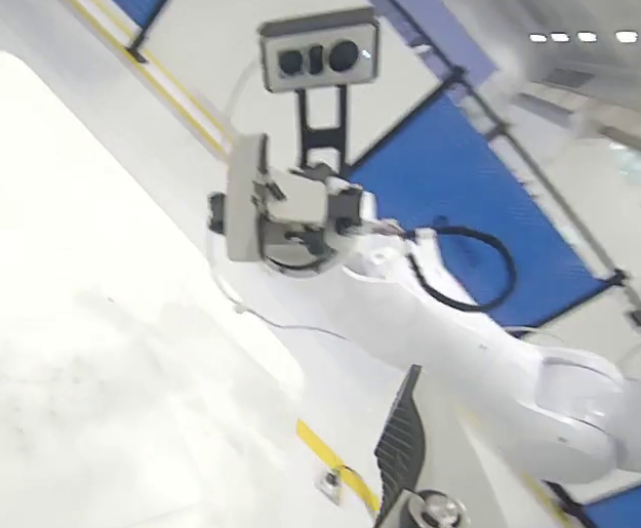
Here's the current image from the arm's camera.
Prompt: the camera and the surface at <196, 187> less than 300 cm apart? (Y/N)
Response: Y

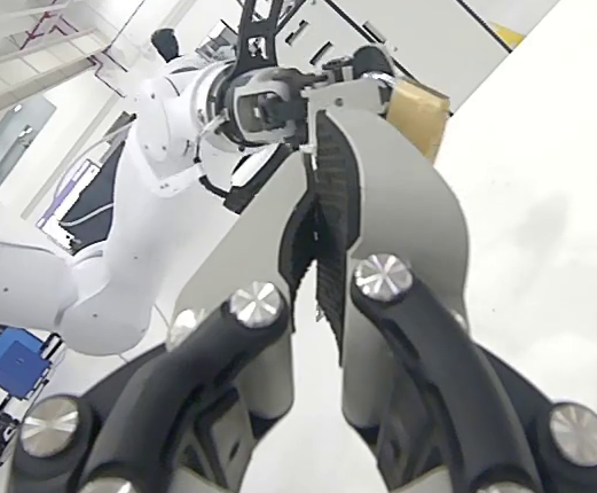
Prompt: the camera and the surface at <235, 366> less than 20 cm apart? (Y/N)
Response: Y

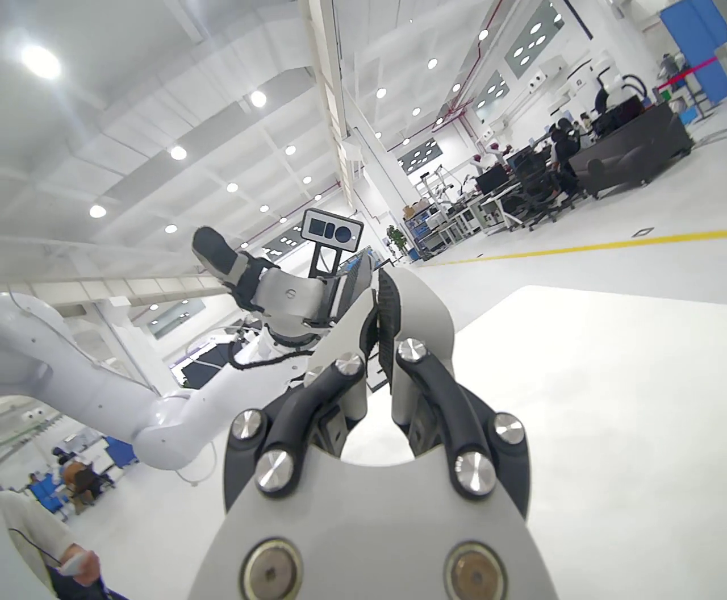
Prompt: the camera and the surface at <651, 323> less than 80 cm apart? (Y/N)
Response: Y

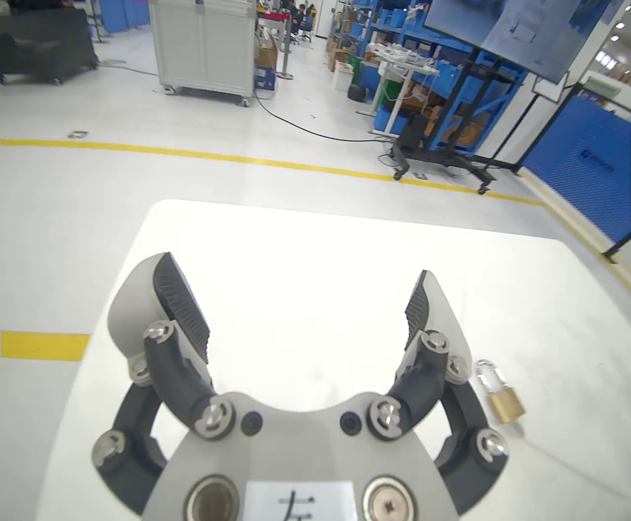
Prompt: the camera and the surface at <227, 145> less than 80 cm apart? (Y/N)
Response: N

